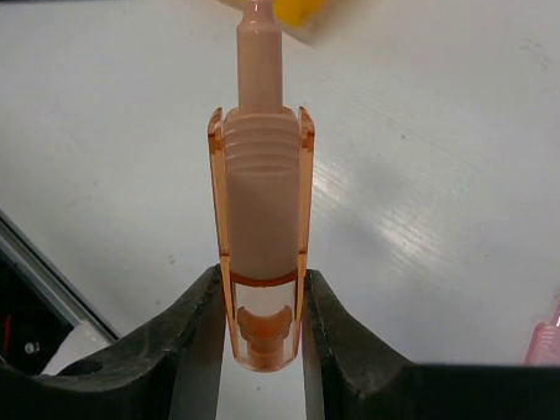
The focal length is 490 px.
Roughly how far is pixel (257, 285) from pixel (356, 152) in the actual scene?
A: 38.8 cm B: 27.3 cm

B: 27.3 cm

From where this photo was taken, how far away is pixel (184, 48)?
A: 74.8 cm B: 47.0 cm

B: 47.0 cm

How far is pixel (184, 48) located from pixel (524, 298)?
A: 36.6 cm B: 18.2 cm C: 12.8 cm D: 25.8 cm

A: 36.6 cm

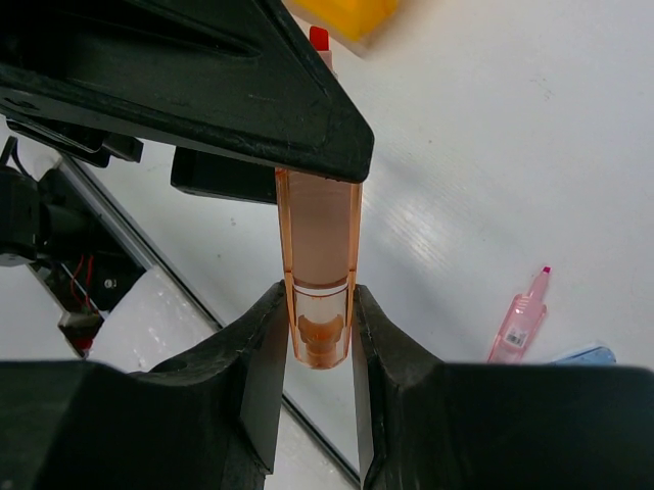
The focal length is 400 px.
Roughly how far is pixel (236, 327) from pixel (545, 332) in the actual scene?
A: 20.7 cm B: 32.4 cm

B: 32.4 cm

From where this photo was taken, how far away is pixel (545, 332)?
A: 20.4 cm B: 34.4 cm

B: 34.4 cm

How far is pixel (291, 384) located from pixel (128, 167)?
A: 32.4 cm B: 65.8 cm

A: 32.4 cm

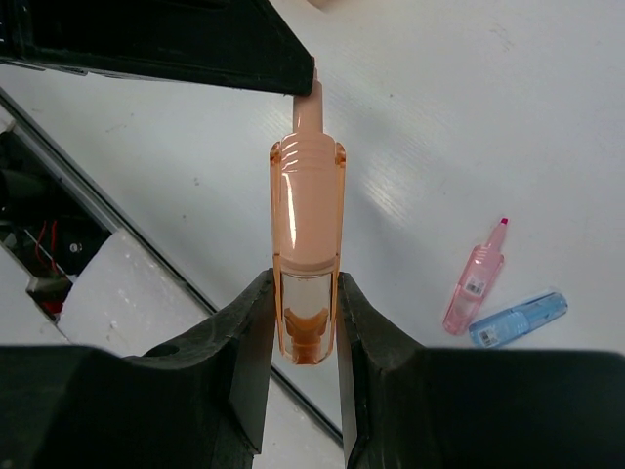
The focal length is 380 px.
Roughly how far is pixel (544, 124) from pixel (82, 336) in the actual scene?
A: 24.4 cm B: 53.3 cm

B: 53.3 cm

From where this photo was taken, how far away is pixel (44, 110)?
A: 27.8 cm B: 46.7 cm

B: 46.7 cm

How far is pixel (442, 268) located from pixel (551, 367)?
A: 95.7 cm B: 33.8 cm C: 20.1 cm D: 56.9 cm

B: 33.8 cm

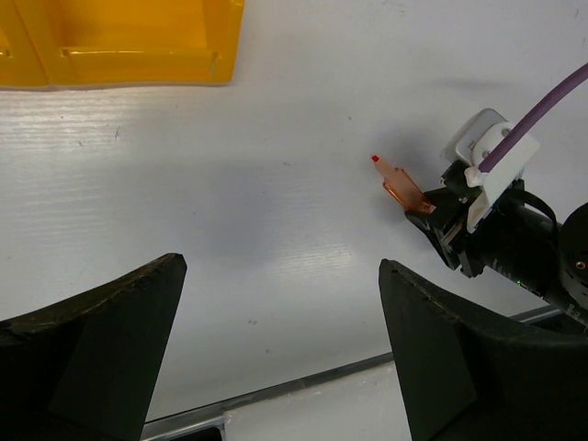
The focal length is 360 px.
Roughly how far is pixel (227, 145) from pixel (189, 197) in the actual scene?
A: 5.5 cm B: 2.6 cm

A: 5.5 cm

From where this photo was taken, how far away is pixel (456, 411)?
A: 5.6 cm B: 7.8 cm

B: 7.8 cm

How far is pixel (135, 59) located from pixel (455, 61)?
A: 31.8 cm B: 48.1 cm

A: 31.8 cm

